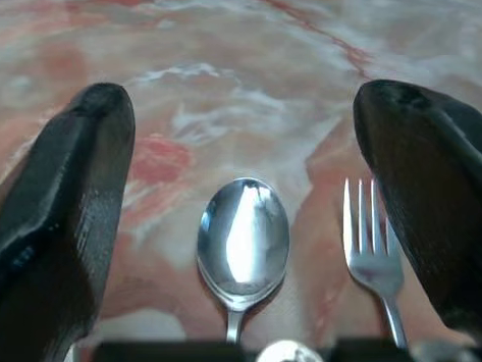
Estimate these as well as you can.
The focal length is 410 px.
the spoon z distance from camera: 16 cm.
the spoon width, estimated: 4 cm.
